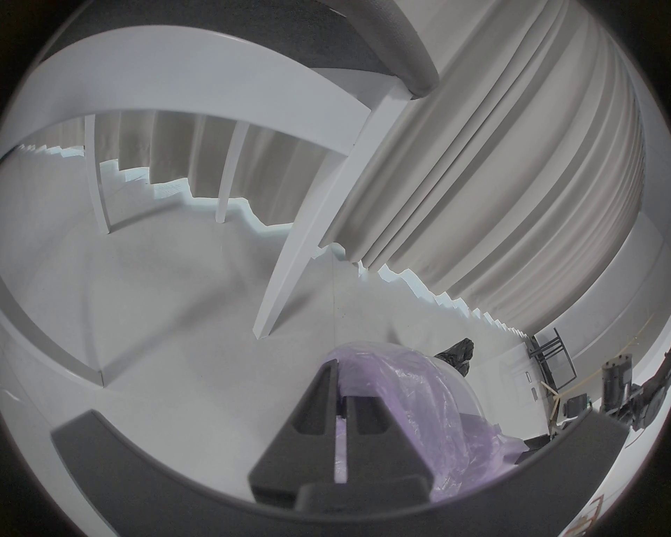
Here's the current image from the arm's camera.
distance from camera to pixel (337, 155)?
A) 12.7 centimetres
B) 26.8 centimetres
A) 12.7 centimetres

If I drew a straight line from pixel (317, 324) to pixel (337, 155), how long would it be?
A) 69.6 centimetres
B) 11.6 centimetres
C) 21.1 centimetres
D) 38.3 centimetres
D) 38.3 centimetres

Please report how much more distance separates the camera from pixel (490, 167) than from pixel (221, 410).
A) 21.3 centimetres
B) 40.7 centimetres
A) 21.3 centimetres

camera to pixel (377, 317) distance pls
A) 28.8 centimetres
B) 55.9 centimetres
B) 55.9 centimetres

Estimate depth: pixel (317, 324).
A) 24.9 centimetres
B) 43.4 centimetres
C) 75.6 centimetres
B) 43.4 centimetres

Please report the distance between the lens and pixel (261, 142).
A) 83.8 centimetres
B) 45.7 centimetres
B) 45.7 centimetres

